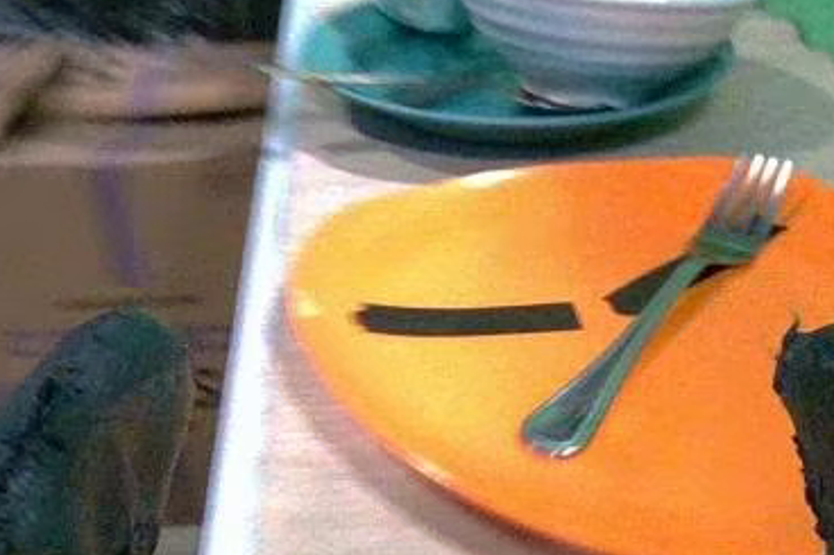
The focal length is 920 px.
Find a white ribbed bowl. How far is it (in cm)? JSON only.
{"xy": [597, 26], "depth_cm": 37.8}
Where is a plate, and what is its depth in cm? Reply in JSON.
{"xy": [452, 300], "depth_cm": 30.3}
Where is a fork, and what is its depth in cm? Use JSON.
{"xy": [733, 232], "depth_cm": 32.9}
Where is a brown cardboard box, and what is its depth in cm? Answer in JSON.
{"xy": [123, 232], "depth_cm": 79.7}
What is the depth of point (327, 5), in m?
0.60
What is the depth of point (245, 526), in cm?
23.5
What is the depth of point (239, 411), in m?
0.27
